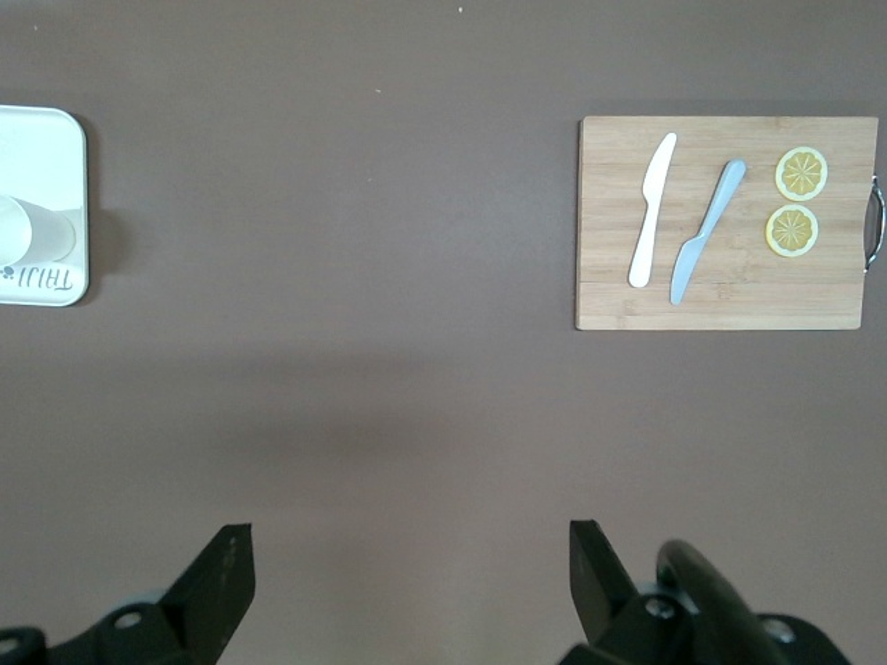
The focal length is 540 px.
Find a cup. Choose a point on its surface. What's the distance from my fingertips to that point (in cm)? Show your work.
Where the fingertips would meet: pixel (411, 529), depth ≈ 16.4 cm
Cup: pixel (35, 234), depth ≈ 54.1 cm
Forward = object depth − fingertip depth = 54.1 − 16.4 = 37.7 cm
Right of the fingertips ≈ -40.9 cm
Down from the fingertips ≈ -16.2 cm
Straight-line distance = √(forward² + right² + down²) = √(37.7² + (-40.9)² + (-16.2)²) = 57.9 cm
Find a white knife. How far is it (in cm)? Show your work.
Pixel: (654, 180)
Opposite edges: (635, 287), (664, 137)
Apparent span = √((664 − 635)² + (287 − 137)²) = 153 px
Real span ≈ 16.7 cm
Distance = focal length × real span / apparent span = 540 × 16.7 / 153 = 58.9 cm
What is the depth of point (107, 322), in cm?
62.7
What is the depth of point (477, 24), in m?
0.59
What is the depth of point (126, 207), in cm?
61.3
